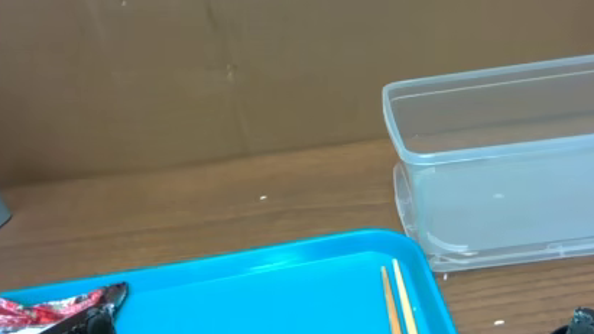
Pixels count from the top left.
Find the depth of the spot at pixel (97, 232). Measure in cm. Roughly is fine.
Close to 54 cm.
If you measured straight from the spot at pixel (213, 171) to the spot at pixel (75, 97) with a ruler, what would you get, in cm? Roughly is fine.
It comes to 21 cm.
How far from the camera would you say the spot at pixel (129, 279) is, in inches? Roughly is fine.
17 in from the camera.
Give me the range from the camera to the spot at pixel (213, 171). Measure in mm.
I'd estimate 634 mm.
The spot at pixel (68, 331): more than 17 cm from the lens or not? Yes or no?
No.
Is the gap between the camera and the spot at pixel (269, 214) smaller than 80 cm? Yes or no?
Yes.
